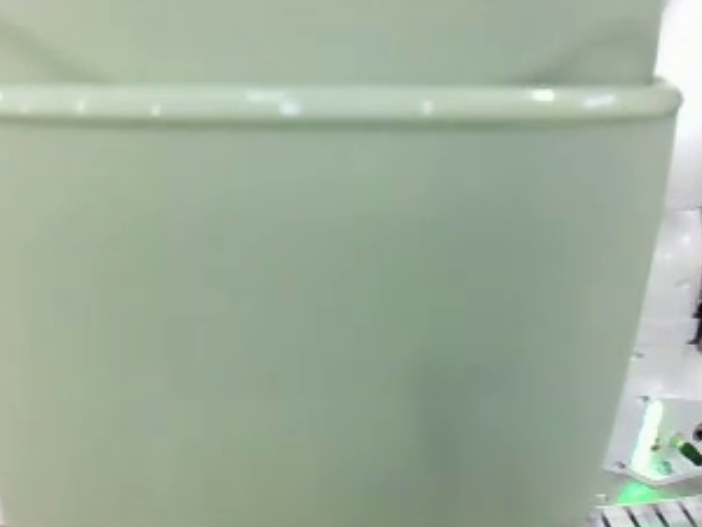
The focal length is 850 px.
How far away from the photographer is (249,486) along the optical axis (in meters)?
0.070

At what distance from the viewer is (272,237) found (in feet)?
0.203

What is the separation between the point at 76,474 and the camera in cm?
7.2

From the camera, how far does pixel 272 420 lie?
0.067m

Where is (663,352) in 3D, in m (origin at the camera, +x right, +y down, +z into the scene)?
(0.320, 0.086, 0.825)

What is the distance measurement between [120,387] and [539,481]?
40 millimetres

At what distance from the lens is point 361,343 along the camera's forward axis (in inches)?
2.58

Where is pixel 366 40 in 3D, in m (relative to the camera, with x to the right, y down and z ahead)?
(0.001, -0.016, 0.060)

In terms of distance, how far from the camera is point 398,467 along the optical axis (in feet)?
0.232

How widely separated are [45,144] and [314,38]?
0.071 ft

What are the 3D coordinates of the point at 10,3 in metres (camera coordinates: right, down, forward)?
(-0.026, -0.021, 0.062)

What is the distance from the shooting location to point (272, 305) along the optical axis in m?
0.064

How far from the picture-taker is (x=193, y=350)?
65 mm

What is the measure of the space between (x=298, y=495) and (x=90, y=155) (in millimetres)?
33

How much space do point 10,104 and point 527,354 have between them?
0.047m

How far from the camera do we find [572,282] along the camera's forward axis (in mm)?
70

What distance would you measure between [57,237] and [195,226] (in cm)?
1.2
